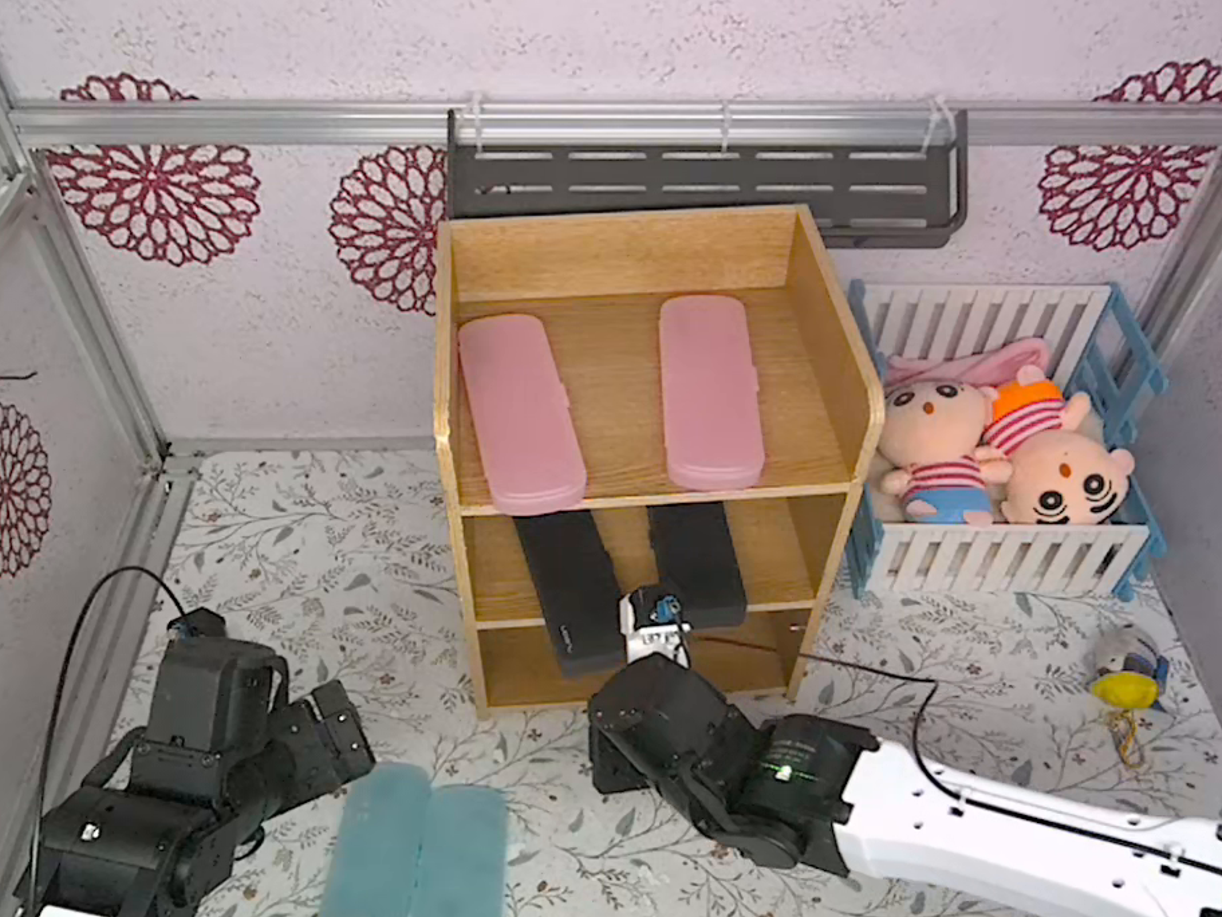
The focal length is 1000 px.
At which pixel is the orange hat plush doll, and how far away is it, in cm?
(1035, 447), 106.1 cm
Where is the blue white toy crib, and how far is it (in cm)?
(1094, 341), 115.5 cm
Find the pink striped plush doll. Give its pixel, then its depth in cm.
(935, 416), 105.1 cm
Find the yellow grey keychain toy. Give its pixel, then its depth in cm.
(1136, 685), 97.4 cm
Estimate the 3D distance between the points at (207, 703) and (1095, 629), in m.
0.922
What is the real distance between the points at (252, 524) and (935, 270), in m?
0.833
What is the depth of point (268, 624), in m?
1.070
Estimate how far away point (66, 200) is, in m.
1.023
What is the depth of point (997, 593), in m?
1.091
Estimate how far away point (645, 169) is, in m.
0.951
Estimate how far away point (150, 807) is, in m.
0.504
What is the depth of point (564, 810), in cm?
93.4
